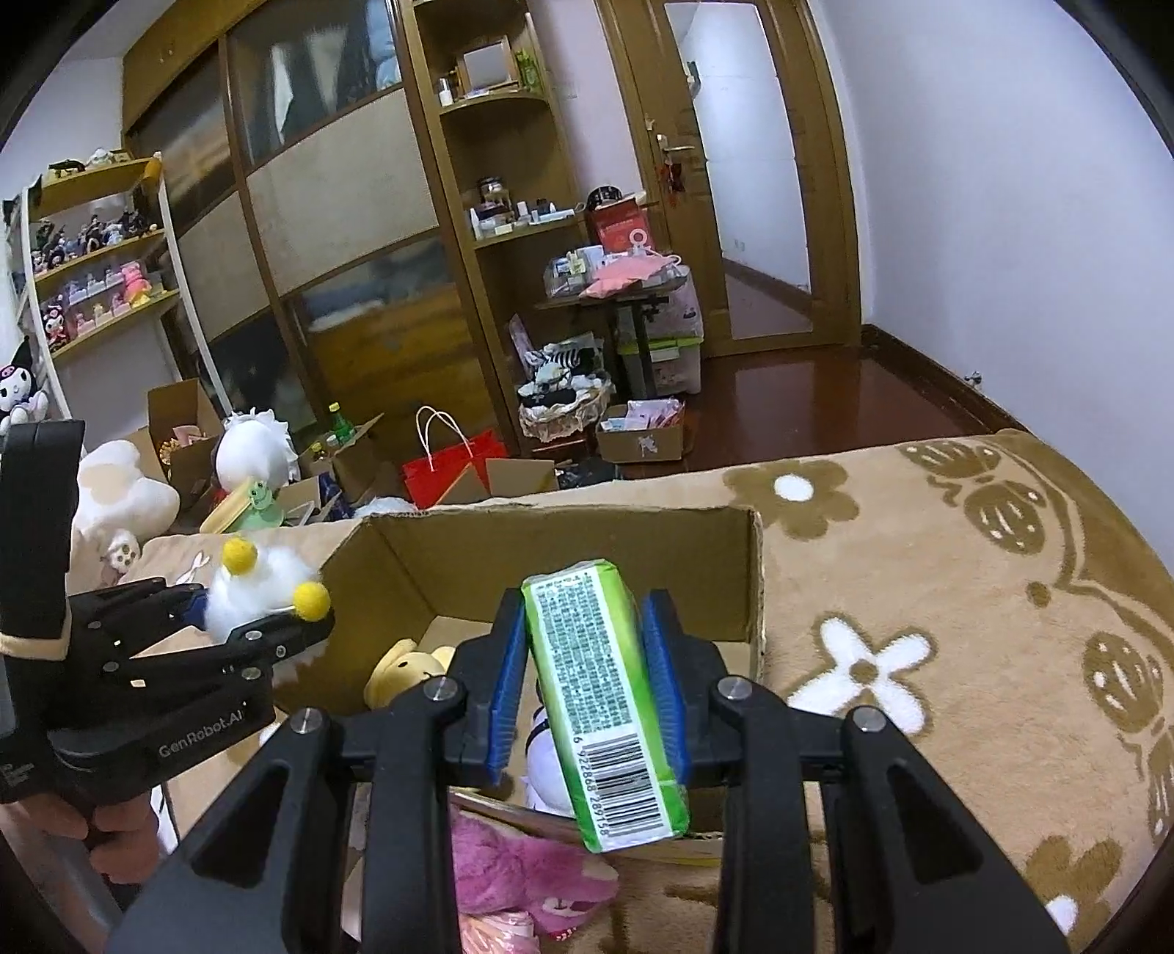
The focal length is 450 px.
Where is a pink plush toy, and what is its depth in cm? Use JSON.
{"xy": [503, 869], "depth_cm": 11.6}
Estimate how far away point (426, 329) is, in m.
1.32
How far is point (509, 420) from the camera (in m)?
1.39
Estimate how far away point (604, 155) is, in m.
1.39
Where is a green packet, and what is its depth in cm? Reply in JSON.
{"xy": [580, 614], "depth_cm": 10.7}
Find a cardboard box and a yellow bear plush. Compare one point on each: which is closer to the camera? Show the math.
Cardboard box: pixel (650, 445), depth ~ 122.7 cm
Yellow bear plush: pixel (405, 667), depth ~ 24.7 cm
Comparison: 24.7 < 122.7
Answer: yellow bear plush
